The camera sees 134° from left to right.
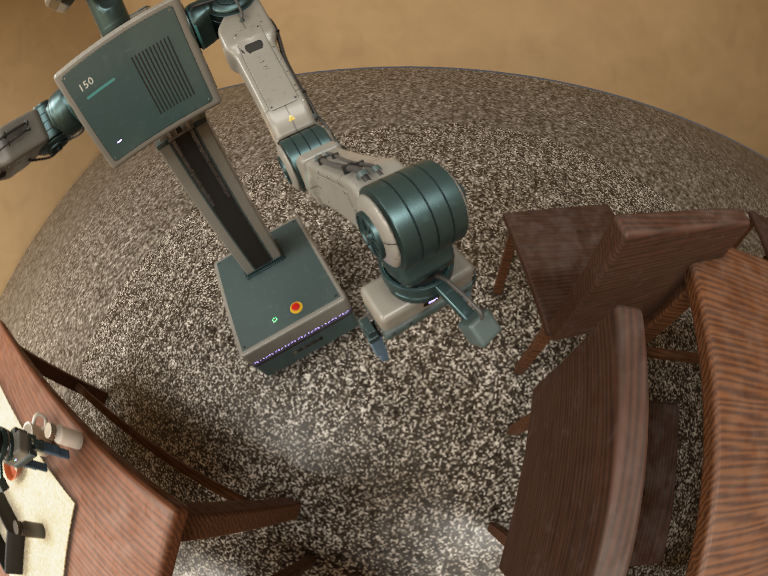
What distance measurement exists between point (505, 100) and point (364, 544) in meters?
2.961

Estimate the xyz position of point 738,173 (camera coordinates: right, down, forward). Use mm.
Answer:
(3264, -1054, 1616)

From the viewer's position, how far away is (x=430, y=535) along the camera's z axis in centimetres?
89.7

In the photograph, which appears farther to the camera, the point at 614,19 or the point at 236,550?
the point at 614,19

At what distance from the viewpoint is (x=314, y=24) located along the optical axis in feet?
8.422

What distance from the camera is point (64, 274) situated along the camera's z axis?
6.423 ft

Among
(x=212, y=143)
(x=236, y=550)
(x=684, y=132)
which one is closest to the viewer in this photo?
(x=212, y=143)

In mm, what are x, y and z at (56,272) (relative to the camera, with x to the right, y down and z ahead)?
(-3091, -146, 2009)

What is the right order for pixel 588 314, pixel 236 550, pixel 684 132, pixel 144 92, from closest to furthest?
pixel 144 92 → pixel 588 314 → pixel 236 550 → pixel 684 132

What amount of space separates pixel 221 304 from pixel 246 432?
0.668 meters

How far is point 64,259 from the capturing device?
208.1 cm

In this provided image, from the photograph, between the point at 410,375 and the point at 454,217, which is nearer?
the point at 454,217

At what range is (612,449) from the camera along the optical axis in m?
0.275

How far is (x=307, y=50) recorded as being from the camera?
285.3 cm

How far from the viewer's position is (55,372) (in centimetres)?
97.9

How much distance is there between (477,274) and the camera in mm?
1425

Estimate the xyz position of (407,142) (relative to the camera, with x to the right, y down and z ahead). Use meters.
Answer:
(0.155, -0.960, 2.027)

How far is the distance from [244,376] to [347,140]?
167.3 centimetres

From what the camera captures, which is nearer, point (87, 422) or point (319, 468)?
point (319, 468)

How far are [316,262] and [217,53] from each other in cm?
372.5

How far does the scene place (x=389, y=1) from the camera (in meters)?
2.240

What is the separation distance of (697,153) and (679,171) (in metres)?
0.606

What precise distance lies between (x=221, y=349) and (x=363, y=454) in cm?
80.8
